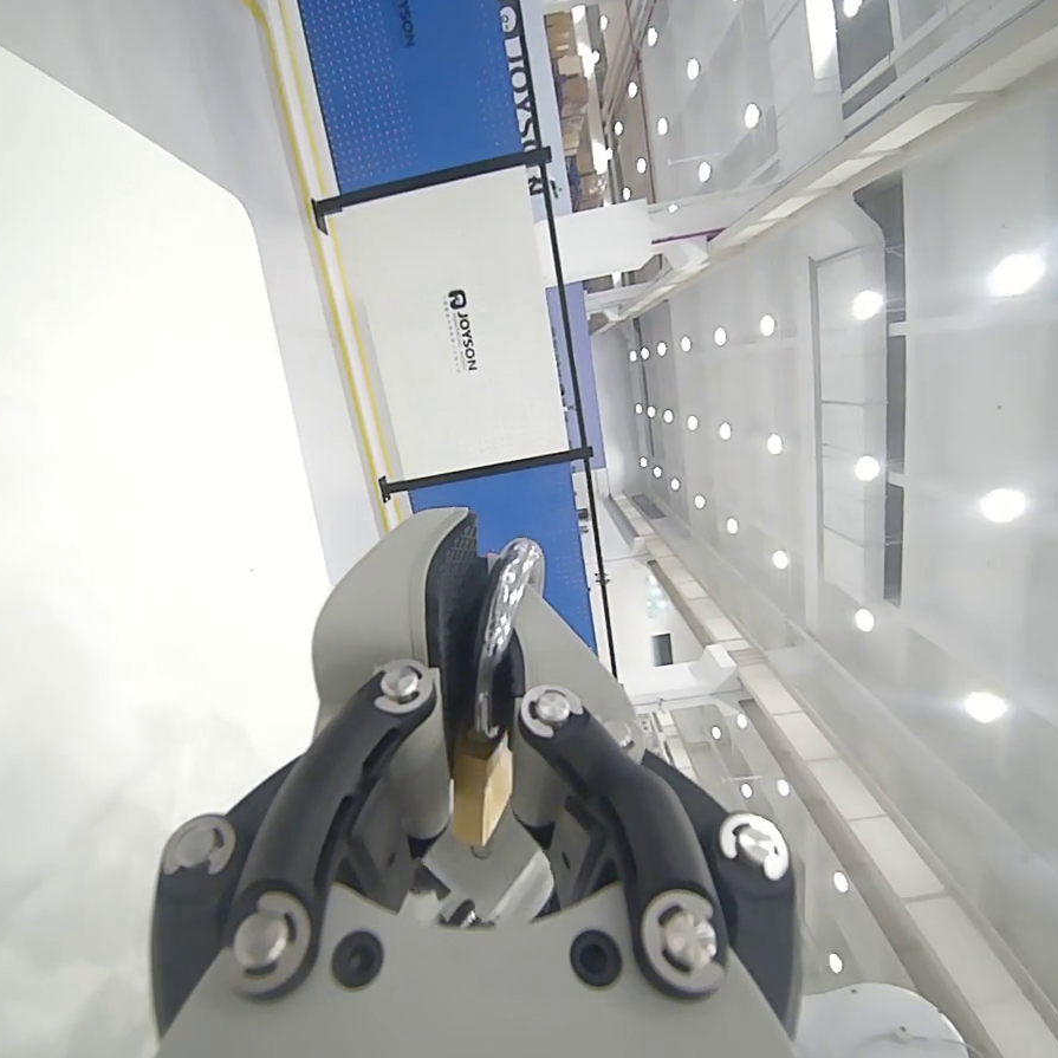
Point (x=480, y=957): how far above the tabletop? roughly 224mm
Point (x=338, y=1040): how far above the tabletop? roughly 211mm
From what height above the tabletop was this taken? roughly 236mm
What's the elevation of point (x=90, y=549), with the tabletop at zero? roughly 0mm
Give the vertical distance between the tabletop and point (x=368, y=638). roughly 201mm
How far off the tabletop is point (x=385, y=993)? roughly 215mm
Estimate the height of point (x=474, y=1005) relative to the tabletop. roughly 224mm
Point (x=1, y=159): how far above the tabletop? roughly 0mm
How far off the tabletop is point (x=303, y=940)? roughly 206mm
